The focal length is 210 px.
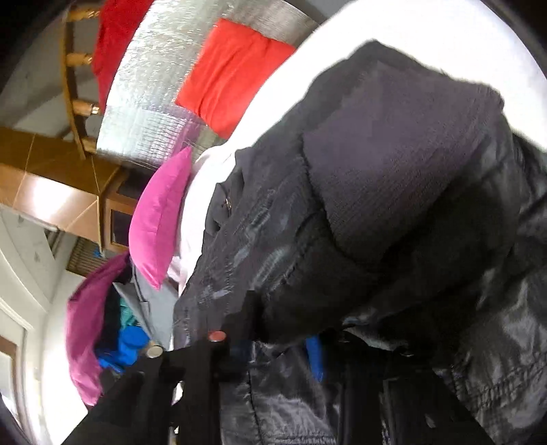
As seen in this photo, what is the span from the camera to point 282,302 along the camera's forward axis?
9.5 centimetres

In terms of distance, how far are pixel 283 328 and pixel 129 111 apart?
1.05 meters

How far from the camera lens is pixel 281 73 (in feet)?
1.26

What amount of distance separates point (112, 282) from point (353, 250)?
3.292 feet

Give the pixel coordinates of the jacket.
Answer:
[392, 170]

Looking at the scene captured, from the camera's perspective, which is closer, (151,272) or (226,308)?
(226,308)

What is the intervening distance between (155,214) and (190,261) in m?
0.19

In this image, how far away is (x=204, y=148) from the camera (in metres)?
0.92

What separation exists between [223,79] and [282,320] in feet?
2.43

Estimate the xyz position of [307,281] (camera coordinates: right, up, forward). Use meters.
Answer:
(0.013, -0.017, 0.085)

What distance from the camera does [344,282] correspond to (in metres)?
0.08

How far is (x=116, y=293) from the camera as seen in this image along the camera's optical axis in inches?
27.94

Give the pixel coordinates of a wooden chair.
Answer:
(71, 85)

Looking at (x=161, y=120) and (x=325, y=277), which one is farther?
(x=161, y=120)

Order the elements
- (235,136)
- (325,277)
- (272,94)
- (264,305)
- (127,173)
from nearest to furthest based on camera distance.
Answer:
1. (325,277)
2. (264,305)
3. (272,94)
4. (235,136)
5. (127,173)

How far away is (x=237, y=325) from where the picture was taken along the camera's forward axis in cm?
8.7

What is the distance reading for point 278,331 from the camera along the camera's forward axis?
10.1 cm

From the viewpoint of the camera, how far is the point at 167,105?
2.236 feet

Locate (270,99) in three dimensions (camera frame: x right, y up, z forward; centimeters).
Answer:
(-1.2, 30.1, 37.5)
